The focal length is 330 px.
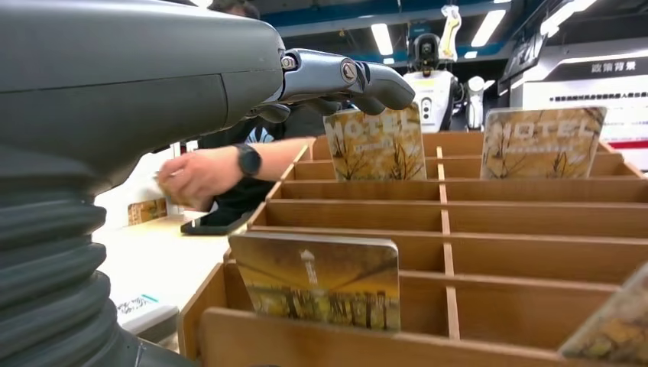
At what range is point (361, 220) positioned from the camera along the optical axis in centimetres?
16.9

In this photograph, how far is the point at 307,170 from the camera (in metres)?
0.216

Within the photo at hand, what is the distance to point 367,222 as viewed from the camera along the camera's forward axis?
0.551 ft
